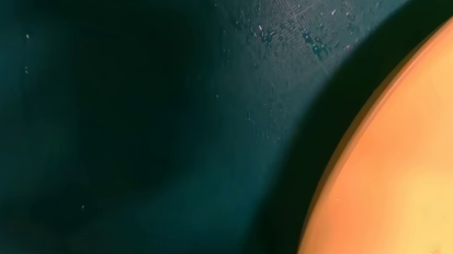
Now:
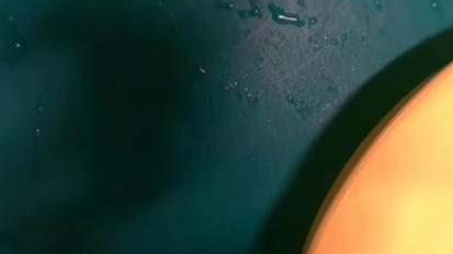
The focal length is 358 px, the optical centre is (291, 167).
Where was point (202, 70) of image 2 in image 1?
[210, 2]
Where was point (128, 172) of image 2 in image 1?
[130, 115]
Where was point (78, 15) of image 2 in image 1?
out of view
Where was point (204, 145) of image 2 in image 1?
[212, 86]
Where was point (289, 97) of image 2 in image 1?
[305, 36]
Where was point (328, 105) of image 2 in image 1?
[348, 46]
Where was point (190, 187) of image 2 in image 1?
[197, 134]
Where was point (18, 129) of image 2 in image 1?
[6, 63]
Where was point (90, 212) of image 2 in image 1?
[89, 159]
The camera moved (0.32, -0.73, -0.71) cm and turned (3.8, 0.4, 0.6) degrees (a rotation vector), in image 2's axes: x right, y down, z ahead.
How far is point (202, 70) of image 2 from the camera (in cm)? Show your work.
In image 1: (210, 2)
Lens distortion: small
Corrected for the turn = (210, 2) rotated by (-3.8, -0.4, -0.6) degrees = (208, 31)
Disparity in y = 31 - 70 = -39 px
Pixels from centre = 31 - 167 = -136 px
Depth = (focal length * move down - pixels from centre * move ahead) / disparity = (358 * (-0.73) - (-136) * (-0.71)) / (-39) = (-261.34 - 96.56) / (-39) = -357.9 / (-39) = 9.2 cm
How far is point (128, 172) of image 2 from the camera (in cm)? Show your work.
In image 1: (130, 115)
Lens distortion: small
Corrected for the turn = (130, 115) rotated by (-3.8, -0.4, -0.6) degrees = (128, 141)
Disparity in y = 141 - 172 = -31 px
Pixels from centre = 141 - 167 = -26 px
Depth = (focal length * move down - pixels from centre * move ahead) / disparity = (358 * (-0.73) - (-26) * (-0.71)) / (-31) = (-261.34 - 18.46) / (-31) = -279.8 / (-31) = 9.0 cm
